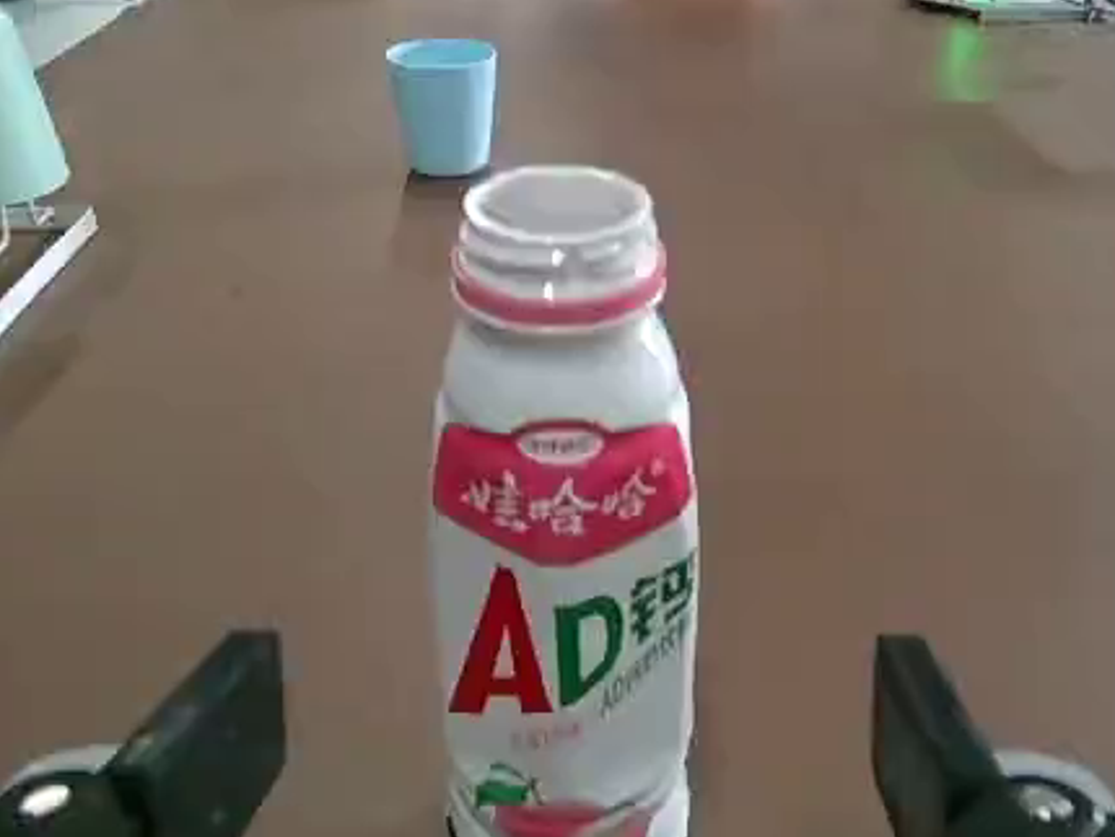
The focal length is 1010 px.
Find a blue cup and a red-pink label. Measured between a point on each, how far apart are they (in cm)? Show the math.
Blue cup: pixel (442, 76), depth ~ 67.6 cm
Red-pink label: pixel (563, 491), depth ~ 19.0 cm
Offset in the image plane ~ 23.0 cm
Depth offset = 67.6 - 19.0 = 48.6 cm
Distance = sqrt(offset in the image plane**2 + depth offset**2) = sqrt(23.0**2 + 48.6**2) = 53.8 cm
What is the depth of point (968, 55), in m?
1.050
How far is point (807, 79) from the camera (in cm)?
96.0
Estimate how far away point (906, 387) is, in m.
0.497
